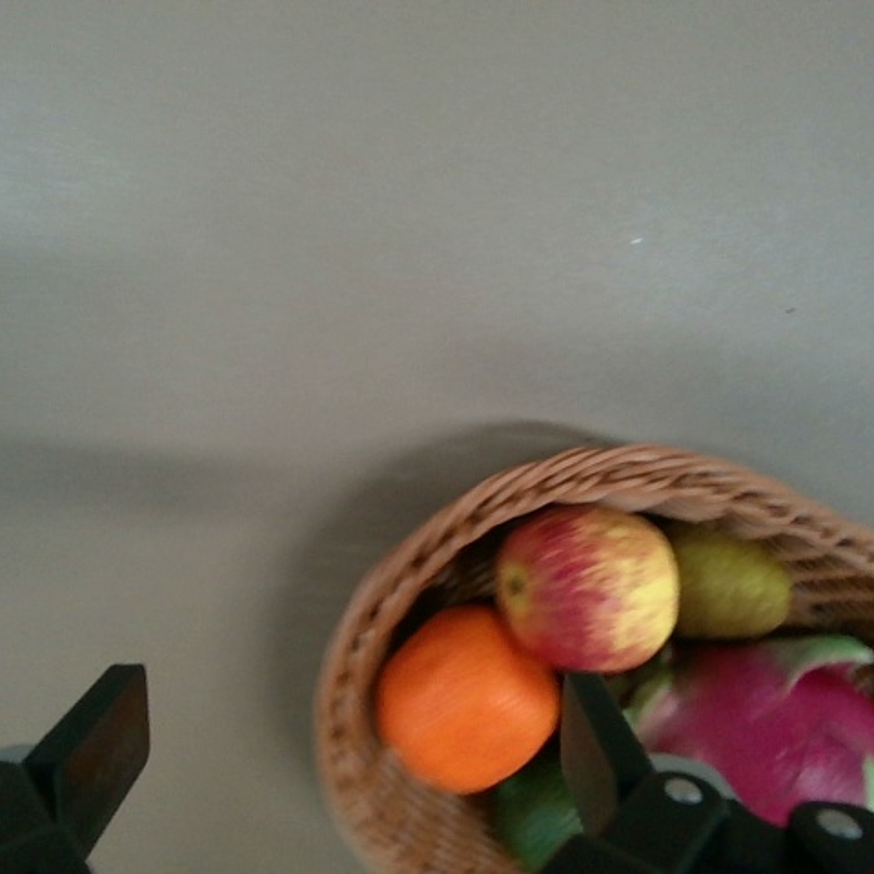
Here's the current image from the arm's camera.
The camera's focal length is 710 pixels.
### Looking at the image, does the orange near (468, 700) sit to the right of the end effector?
yes

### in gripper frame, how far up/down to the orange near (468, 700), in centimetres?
down: 4.8 centimetres

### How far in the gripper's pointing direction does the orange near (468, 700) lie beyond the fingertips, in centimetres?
around 10.9 centimetres

